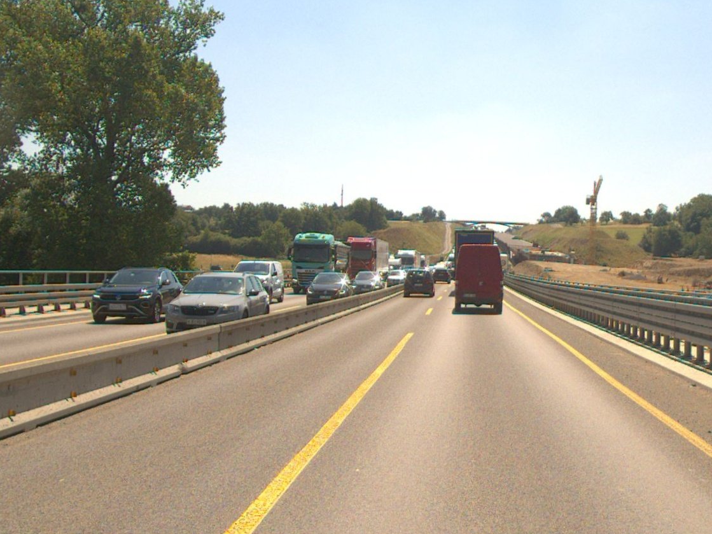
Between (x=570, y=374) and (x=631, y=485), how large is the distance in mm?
8683

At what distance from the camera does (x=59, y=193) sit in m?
77.0

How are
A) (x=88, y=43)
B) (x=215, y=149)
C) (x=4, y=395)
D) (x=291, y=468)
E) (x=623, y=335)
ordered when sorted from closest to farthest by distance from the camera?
(x=291, y=468) → (x=4, y=395) → (x=623, y=335) → (x=88, y=43) → (x=215, y=149)

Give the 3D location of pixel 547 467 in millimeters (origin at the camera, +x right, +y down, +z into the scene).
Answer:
(1561, 1562, 8281)

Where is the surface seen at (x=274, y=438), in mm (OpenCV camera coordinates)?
(-743, 1511, 9635)

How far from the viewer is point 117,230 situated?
75.8 metres

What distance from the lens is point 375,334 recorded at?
25573mm

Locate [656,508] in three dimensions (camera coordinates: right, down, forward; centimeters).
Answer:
(203, 155, 676)

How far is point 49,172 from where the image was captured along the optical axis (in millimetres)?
75276

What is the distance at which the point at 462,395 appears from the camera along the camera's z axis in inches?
518

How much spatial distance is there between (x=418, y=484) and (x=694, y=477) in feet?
7.21

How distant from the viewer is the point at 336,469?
817 centimetres

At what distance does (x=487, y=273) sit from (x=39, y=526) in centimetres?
3460

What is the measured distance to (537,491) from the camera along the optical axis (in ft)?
23.9

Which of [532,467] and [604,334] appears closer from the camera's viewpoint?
[532,467]

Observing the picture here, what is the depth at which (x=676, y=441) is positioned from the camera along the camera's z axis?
9481 mm

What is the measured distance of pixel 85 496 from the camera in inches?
285

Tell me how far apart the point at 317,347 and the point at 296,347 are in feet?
1.37

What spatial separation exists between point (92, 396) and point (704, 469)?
6827 millimetres

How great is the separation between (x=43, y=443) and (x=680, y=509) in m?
5.64

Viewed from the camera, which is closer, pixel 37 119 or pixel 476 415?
pixel 476 415

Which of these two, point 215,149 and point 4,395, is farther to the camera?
point 215,149

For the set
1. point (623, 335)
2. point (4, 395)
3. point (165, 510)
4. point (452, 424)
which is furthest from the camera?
point (623, 335)
